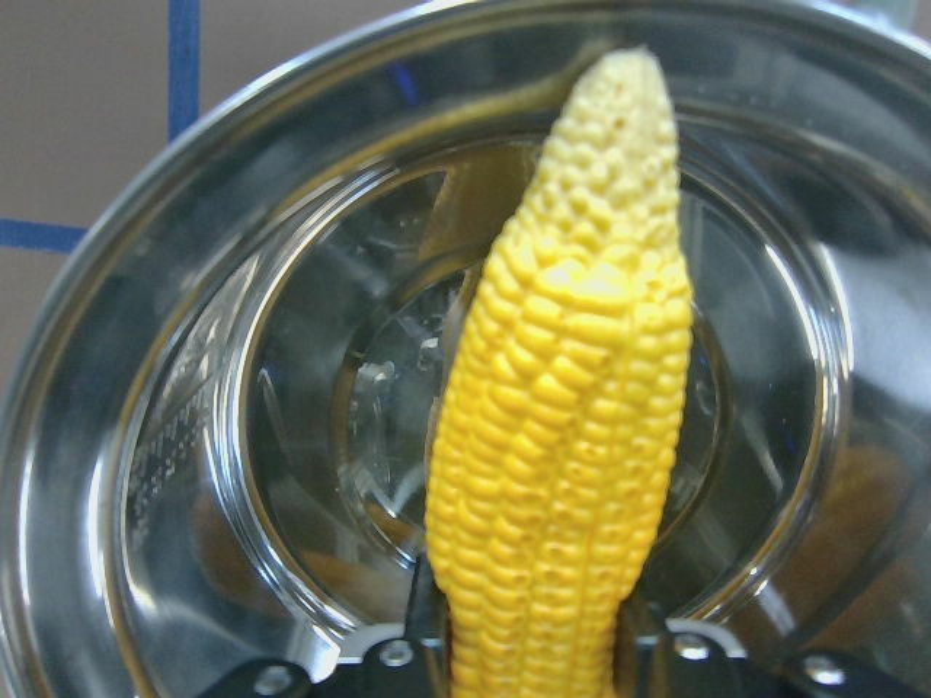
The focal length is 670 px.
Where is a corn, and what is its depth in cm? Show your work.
Pixel: (560, 418)
Edges: (457, 356), (682, 401)
Size in the image = sqrt((682 - 457)**2 + (401 - 356)**2) = 229 px
Actual size ~ 3.9 cm
Distance = focal length * actual size / size in the image = 670 * 3.9 / 229 = 11.4 cm
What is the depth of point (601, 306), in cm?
10.1
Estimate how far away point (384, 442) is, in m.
0.231
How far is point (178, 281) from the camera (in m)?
0.125
